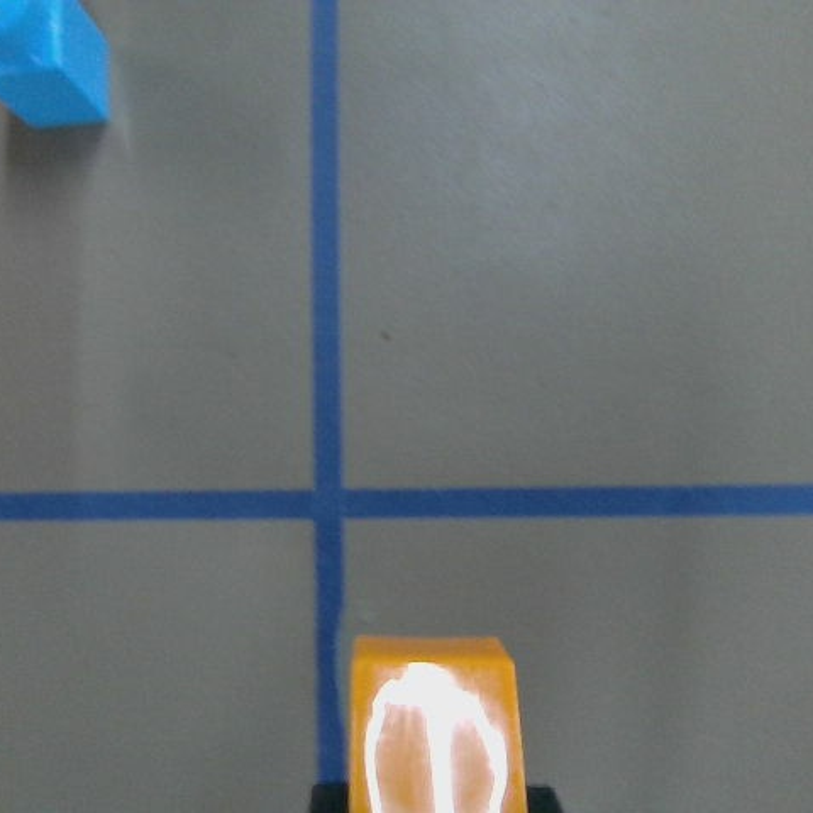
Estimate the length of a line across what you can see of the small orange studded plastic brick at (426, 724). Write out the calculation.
Physical size ≈ 3.0 cm
Edges: (349, 724), (519, 724)
Size in pixels = 519 − 349 = 170 px
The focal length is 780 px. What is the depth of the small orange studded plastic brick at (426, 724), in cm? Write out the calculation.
Depth = focal length × physical size / size in pixels = 780 × 3.0 / 170 = 13.8 cm
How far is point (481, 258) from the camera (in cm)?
27.2
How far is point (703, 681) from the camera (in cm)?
25.1
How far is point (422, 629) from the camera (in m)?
0.261
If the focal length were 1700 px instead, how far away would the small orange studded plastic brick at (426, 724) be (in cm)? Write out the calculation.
Depth = focal length × physical size / size in pixels = 1700 × 3.0 / 170 = 30.0 cm
